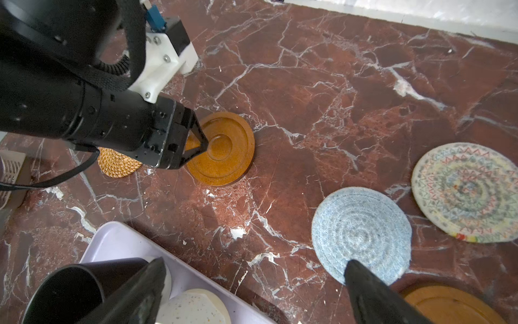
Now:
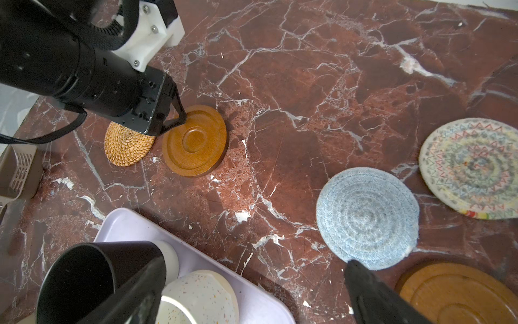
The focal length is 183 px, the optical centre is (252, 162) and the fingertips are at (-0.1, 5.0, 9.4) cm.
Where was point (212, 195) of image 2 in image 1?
[207, 210]
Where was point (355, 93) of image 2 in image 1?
[350, 112]
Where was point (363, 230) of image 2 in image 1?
[357, 250]
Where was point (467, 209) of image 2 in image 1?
[457, 231]
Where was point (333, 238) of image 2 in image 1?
[328, 258]
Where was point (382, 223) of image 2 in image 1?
[376, 244]
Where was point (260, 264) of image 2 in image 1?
[255, 283]
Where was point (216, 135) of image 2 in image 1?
[213, 149]
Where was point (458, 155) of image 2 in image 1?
[448, 178]
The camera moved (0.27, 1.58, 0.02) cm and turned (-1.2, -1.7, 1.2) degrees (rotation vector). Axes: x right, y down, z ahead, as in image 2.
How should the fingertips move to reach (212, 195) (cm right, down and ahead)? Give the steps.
Match in image 1: (207, 210)
Lens distortion: small
Without the rotation = (207, 210) rotated by (1.2, 1.7, -1.2) degrees = (214, 206)
Disparity in y = 206 − 195 = 11 px
Pixels from centre = 206 − 162 = 44 px
Depth = (focal length × move down − pixels from centre × move ahead) / disparity = (183 × 1.58 − 44 × 0.02) / 11 = (289.14 − 0.88) / 11 = 288.26 / 11 = 26.2 cm
Right of the camera ≈ -5.7 cm
Down from the camera ≈ 4.3 cm
Offset = (right, down, depth) − fingertips = (-5.7, 4.3, 26.2) − (-0.1, 5.0, 9.4) = (-5.6, -0.7, 16.8) cm
Between the fingers? no
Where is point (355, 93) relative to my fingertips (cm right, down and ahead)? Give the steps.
Match in image 1: (350, 112)
Lens distortion: small
Without the rotation = (350, 112) rotated by (1.2, 1.7, -1.2) degrees = (357, 105)
Disparity in y = 105 − 93 = 12 px
Pixels from centre = 105 − 162 = -57 px
Depth = (focal length × move down − pixels from centre × move ahead) / disparity = (183 × 1.58 − (-57) × 0.02) / 12 = (289.14 − (-1.14)) / 12 = 290.28 / 12 = 24.2 cm
Right of the camera ≈ 13.7 cm
Down from the camera ≈ -8.7 cm
Offset = (right, down, depth) − fingertips = (13.7, -8.7, 24.2) − (-0.1, 5.0, 9.4) = (13.8, -13.7, 14.8) cm
Between the fingers? no
